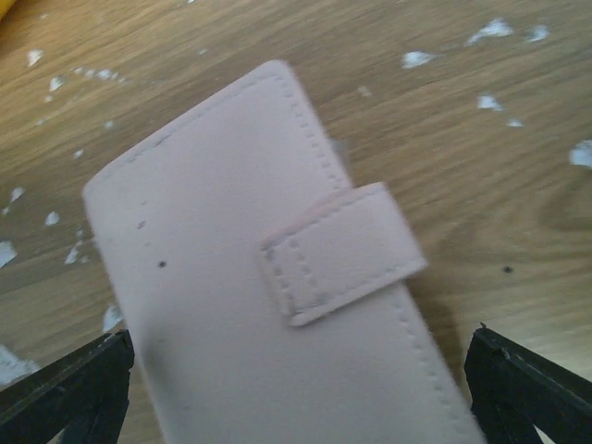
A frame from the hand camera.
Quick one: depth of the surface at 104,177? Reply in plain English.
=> Relative to the camera, the surface at 104,177 sits at a depth of 4 inches.
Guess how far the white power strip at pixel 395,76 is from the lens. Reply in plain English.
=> I can't see the white power strip here.
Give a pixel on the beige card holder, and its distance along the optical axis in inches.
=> 250,305, 3 inches
